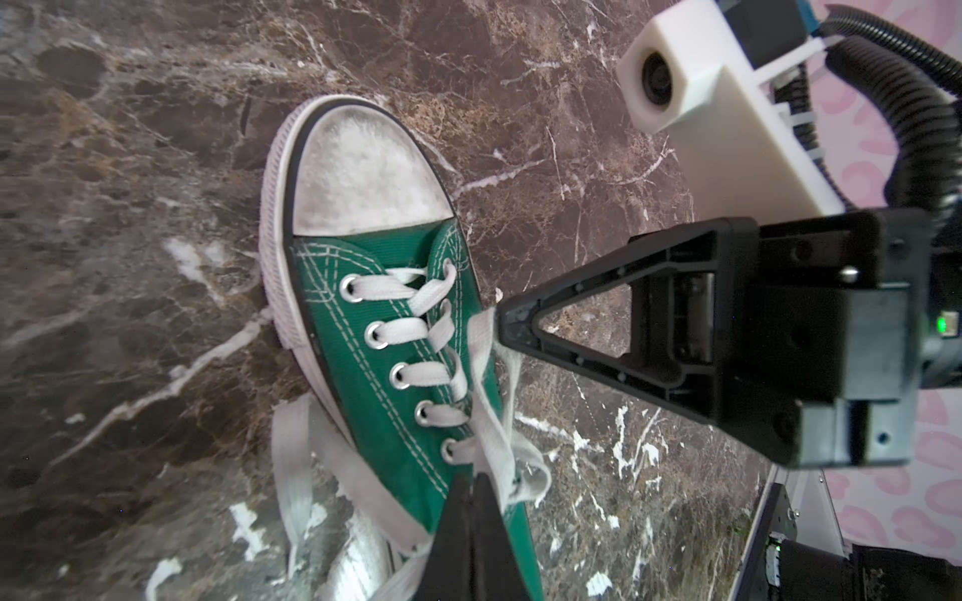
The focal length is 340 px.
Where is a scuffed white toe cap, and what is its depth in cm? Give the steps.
Pixel: (369, 186)
Endpoints: (296, 176), (425, 159)
Size in pixels = sqrt((425 - 296)^2 + (176 - 159)^2) = 130 px
Real size ≈ 5.3 cm
Depth = focal length * real size / size in pixels = 340 * 5.3 / 130 = 13.9 cm
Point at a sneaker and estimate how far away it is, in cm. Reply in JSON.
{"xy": [382, 322], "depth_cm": 12.4}
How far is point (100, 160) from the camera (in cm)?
11.6
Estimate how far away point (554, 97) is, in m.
0.274
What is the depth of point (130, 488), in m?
0.109
